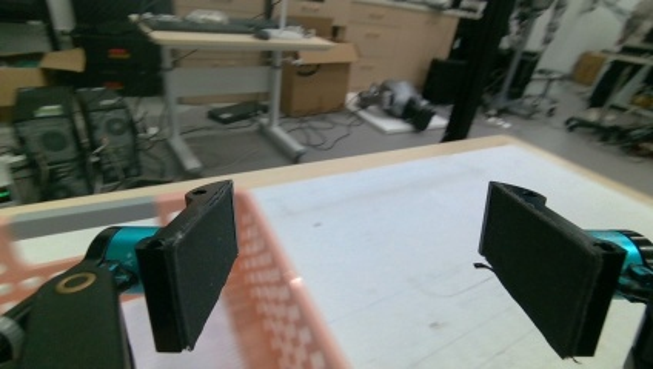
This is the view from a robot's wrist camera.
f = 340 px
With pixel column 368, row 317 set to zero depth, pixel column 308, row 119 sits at 7.2 ft.
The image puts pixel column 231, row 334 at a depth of 0.8 ft.
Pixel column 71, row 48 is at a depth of 6.7 ft.
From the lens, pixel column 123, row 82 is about 7.3 ft away.
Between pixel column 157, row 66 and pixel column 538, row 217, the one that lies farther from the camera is pixel column 157, row 66.
